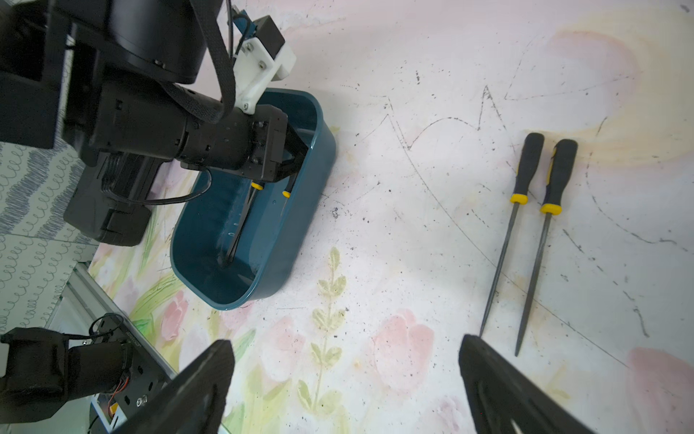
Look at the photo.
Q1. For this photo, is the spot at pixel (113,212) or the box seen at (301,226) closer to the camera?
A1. box seen at (301,226)

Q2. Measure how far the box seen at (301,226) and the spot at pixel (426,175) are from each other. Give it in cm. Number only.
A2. 15.3

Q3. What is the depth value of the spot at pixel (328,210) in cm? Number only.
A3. 30.7

